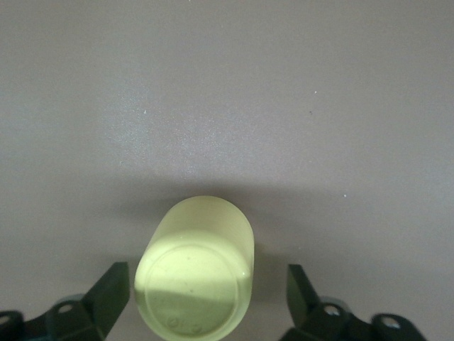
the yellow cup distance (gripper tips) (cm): 4
